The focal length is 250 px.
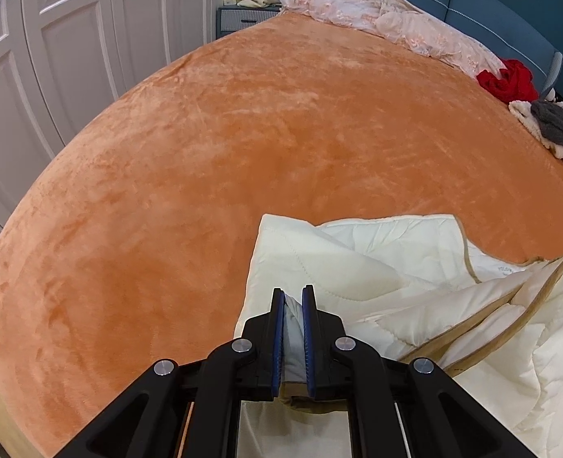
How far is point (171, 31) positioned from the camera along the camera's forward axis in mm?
946

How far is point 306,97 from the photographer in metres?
0.364

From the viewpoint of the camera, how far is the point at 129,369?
0.138 m

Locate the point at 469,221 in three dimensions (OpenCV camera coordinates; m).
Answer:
(0.242, -0.011, 0.260)

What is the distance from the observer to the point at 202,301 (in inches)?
7.00

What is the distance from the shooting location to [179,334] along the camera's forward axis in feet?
0.527

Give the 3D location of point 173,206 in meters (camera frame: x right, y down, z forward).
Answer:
(-0.101, -0.021, 0.222)

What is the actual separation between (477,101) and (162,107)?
0.904 meters

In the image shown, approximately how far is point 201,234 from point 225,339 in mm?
90

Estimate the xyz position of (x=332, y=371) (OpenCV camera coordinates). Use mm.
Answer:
(15, 43, 66)

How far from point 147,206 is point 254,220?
4.21 inches

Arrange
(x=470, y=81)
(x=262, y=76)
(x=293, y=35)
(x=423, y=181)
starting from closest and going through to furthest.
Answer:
(x=423, y=181)
(x=262, y=76)
(x=293, y=35)
(x=470, y=81)

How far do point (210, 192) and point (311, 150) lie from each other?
0.129 meters

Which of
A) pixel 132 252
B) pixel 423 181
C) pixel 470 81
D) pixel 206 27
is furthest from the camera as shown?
pixel 206 27

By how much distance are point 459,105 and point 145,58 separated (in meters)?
1.308

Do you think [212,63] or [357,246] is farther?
[212,63]

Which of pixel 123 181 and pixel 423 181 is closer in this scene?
pixel 123 181

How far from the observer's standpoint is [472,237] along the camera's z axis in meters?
0.246

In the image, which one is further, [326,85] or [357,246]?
[326,85]

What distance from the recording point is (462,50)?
75.2cm

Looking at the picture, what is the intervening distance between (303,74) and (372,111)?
158 millimetres

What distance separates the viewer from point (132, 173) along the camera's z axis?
0.239 metres

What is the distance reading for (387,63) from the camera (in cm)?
58.0
